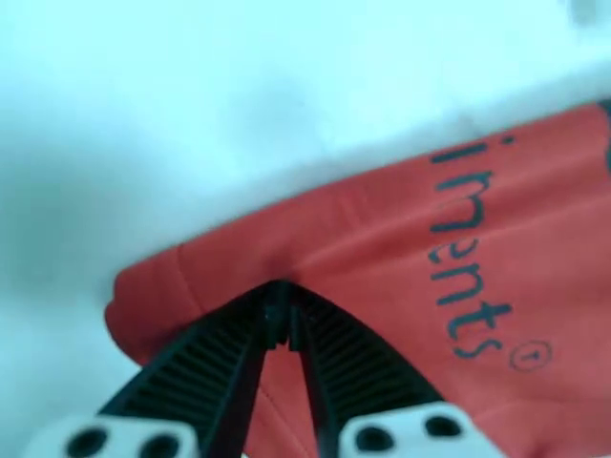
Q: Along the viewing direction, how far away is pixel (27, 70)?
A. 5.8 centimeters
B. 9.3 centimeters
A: B. 9.3 centimeters
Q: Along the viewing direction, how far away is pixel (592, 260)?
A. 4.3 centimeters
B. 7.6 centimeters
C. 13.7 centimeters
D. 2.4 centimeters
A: C. 13.7 centimeters
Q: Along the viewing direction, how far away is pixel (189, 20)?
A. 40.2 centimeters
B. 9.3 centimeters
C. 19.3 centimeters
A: B. 9.3 centimeters
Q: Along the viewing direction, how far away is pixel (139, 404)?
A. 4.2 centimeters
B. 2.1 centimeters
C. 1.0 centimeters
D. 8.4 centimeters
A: D. 8.4 centimeters
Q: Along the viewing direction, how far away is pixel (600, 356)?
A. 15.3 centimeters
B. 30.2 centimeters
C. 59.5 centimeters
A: A. 15.3 centimeters
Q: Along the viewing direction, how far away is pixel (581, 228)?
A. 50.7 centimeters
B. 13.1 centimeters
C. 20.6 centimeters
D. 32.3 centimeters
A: B. 13.1 centimeters
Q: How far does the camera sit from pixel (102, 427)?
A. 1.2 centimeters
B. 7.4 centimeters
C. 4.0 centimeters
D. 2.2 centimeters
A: B. 7.4 centimeters
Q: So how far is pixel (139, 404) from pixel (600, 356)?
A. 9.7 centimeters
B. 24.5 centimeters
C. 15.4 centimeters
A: C. 15.4 centimeters
